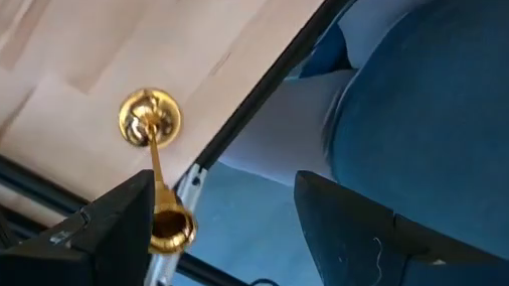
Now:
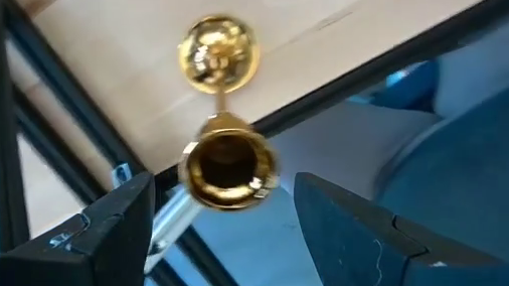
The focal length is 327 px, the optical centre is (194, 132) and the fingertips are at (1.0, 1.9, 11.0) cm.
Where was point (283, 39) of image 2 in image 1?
[191, 90]
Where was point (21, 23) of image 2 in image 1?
out of view
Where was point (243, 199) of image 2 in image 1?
[183, 244]
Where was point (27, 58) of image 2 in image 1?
[3, 182]
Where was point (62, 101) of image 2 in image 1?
[45, 203]
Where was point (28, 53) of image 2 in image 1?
[3, 179]
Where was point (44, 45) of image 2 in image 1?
[13, 167]
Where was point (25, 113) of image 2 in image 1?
[18, 224]
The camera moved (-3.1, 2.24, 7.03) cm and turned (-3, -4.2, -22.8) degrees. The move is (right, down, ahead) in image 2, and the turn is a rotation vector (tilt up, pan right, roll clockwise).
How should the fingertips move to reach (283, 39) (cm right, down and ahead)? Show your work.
In image 1: (191, 90)
Lens distortion: small
With the camera's turn undone = (191, 90) rotated by (3, 4.2, 22.8) degrees = (235, 80)
Parallax in x = 235 − 283 = -48 px
Pixels from centre = 235 − 194 = 41 px
Depth = (focal length × move right − pixels from centre × move ahead) / parallax = (327 × (-3.1) − 41 × 7.03) / (-48) = (-1013.7 − 288.23) / (-48) = -1301.93 / (-48) = 27.1 cm
Right of the camera = (x − centre x) × depth / focal length = (283 − 194) × 27.1 / 327 = 7.4 cm
Down from the camera = (y − centre y) × depth / focal length = (39 − 132) × 27.1 / 327 = -7.7 cm
Offset = (right, down, depth) − fingertips = (7.4, -7.7, 27.1) − (1.0, 1.9, 11.0) = (6.4, -9.6, 16.1) cm
Between the fingers? no
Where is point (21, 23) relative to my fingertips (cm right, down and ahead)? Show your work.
In image 1: out of view, so can't triangulate
Estimated depth ≈ 26.9 cm
Right of the camera ≈ -14.4 cm
Down from the camera ≈ -9.0 cm
Offset = (right, down, depth) − fingertips = (-14.4, -9.0, 26.9) − (1.0, 1.9, 11.0) = (-15.4, -10.9, 15.9) cm
Between the fingers? no
